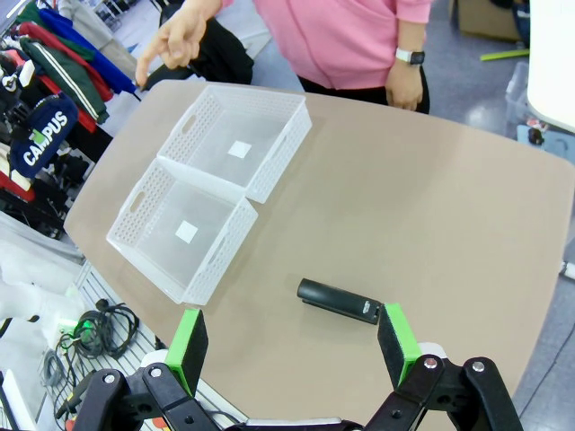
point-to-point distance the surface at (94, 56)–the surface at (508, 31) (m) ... 2.58
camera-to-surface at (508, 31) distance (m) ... 1.46
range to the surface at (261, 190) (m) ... 0.58
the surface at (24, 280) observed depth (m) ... 1.51
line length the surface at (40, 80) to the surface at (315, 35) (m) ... 1.62
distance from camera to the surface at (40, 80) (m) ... 1.30
